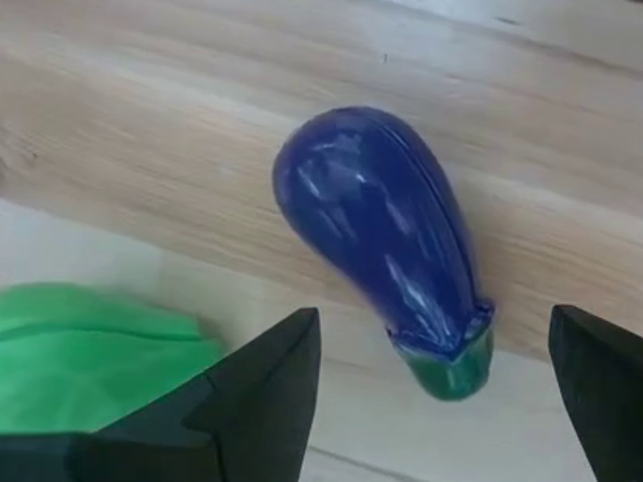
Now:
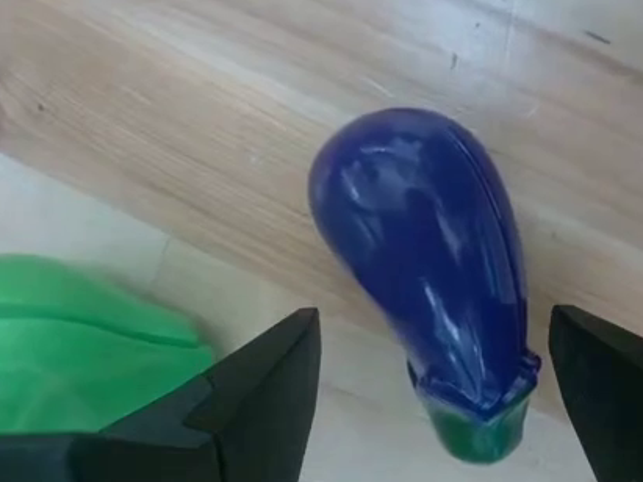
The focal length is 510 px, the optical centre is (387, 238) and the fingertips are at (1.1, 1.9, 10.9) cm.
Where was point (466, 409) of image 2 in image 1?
[435, 353]
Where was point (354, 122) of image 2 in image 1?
[304, 126]
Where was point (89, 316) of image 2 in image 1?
[104, 325]
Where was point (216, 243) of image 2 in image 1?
[206, 249]
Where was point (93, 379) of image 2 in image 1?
[115, 376]
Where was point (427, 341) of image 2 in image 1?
[397, 307]
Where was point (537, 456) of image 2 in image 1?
[506, 390]
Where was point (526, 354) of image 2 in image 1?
[479, 300]
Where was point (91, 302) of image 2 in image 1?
[103, 313]
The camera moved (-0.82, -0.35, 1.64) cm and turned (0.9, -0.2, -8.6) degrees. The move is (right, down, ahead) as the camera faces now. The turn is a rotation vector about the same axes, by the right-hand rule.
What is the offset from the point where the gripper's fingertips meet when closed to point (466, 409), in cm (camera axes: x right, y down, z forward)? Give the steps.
In image 1: (435, 353)
Lens distortion: small
Without the rotation = (435, 353) rotated by (-0.9, 0.2, 8.6) degrees = (419, 368)
Disparity in x = 419 - 466 = -47 px
Pixels from centre = 419 - 387 = 32 px
Depth = (focal length · move right - pixels from centre · move ahead) / disparity = (510 · (-0.82) - 32 · 1.64) / (-47) = (-418.2 - 52.48) / (-47) = -470.68 / (-47) = 10.0 cm
Right of the camera = (x - centre x) · depth / focal length = (466 - 387) · 10.0 / 510 = 1.5 cm
Down from the camera = (y - centre y) · depth / focal length = (409 - 238) · 10.0 / 510 = 3.4 cm
Offset = (right, down, depth) - fingertips = (1.5, 3.4, 10.0) - (1.1, 1.9, 10.9) = (0.4, 1.5, -0.9) cm
Between the fingers? maybe
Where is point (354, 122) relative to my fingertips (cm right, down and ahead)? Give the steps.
In image 1: (304, 126)
Lens distortion: small
Without the rotation = (304, 126) rotated by (-0.9, 0.2, 8.6) degrees = (323, 123)
Disparity in x = 323 - 354 = -31 px
Pixels from centre = 323 - 387 = -64 px
Depth = (focal length · move right - pixels from centre · move ahead) / disparity = (510 · (-0.82) - (-64) · 1.64) / (-31) = (-418.2 - (-104.96)) / (-31) = -313.24 / (-31) = 10.1 cm
Right of the camera = (x - centre x) · depth / focal length = (354 - 387) · 10.1 / 510 = -0.7 cm
Down from the camera = (y - centre y) · depth / focal length = (122 - 238) · 10.1 / 510 = -2.3 cm
Offset = (right, down, depth) - fingertips = (-0.7, -2.3, 10.1) - (1.1, 1.9, 10.9) = (-1.8, -4.2, -0.8) cm
Between the fingers? no
